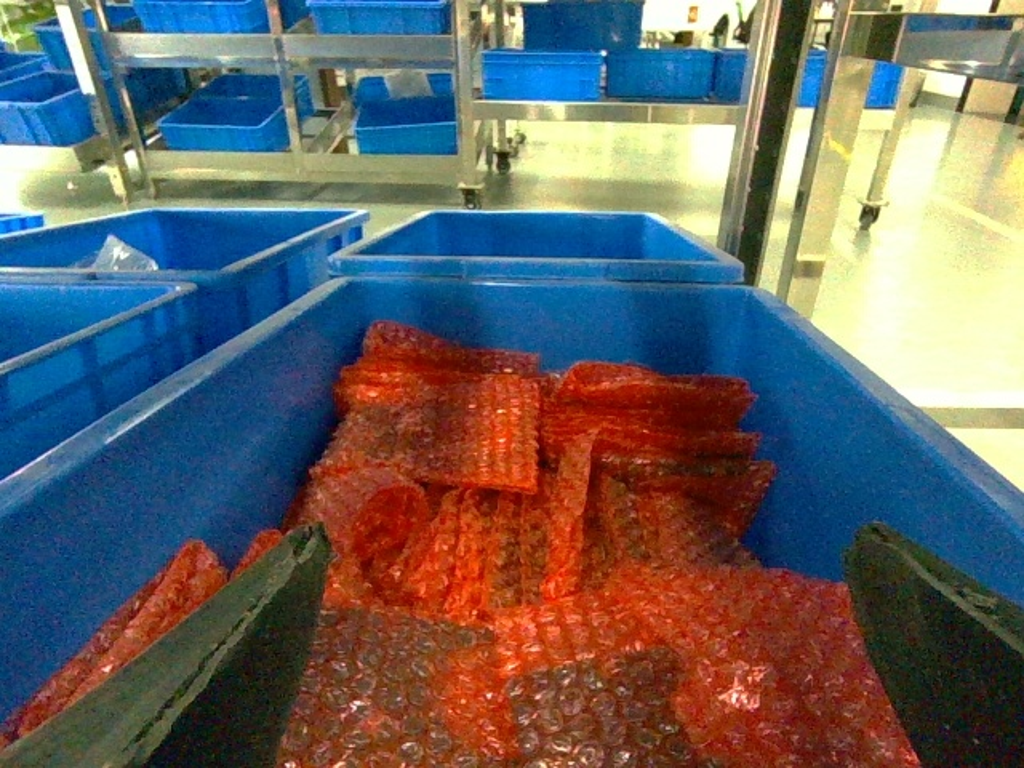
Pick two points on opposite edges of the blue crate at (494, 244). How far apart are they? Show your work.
Real size: about 34.9 cm
Endpoints: (359, 242), (716, 248)
Size in the image = sqrt((716 - 359)^2 + (248 - 242)^2) = 357 px
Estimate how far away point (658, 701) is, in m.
0.224
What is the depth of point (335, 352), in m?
0.470
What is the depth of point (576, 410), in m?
0.439
